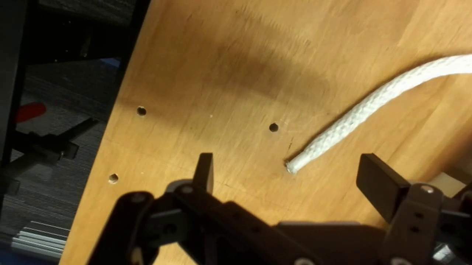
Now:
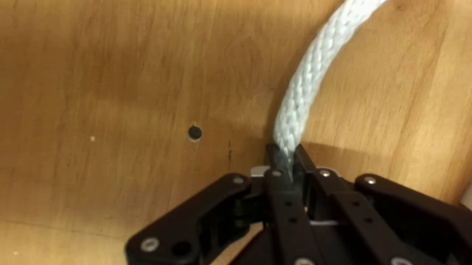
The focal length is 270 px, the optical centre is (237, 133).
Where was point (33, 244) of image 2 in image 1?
[154, 169]
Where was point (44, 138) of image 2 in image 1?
[181, 108]
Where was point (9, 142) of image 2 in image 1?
[158, 105]
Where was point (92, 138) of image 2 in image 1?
[211, 116]
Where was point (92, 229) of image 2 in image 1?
[193, 169]
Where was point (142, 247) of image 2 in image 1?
on the gripper
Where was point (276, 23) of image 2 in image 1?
[345, 75]
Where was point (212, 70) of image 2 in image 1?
[298, 93]
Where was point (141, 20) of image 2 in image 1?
[266, 51]
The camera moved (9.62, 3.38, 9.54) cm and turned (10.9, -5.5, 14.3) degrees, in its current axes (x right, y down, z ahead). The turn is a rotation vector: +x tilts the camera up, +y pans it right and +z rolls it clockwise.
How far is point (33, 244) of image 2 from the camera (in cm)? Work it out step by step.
In image 1: (154, 169)
Lens distortion: small
Corrected for the turn = (154, 169) rotated by (-10.9, 5.5, -14.3) degrees = (196, 238)
Parallax in x = 196 − 33 = 163 px
Pixels from centre = 196 − 237 = -41 px
Depth = (focal length × move right − pixels from centre × move ahead) / parallax = (270 × 9.62 − (-41) × 9.54) / 163 = (2597.4 − (-391.14)) / 163 = 2988.54 / 163 = 18.3 cm
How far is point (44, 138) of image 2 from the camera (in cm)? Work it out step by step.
In image 1: (181, 108)
Lens distortion: small
Corrected for the turn = (181, 108) rotated by (-10.9, 5.5, -14.3) degrees = (209, 170)
Parallax in x = 209 − 44 = 165 px
Pixels from centre = 209 − 237 = -28 px
Depth = (focal length × move right − pixels from centre × move ahead) / parallax = (270 × 9.62 − (-28) × 9.54) / 165 = (2597.4 − (-267.12)) / 165 = 2864.52 / 165 = 17.4 cm
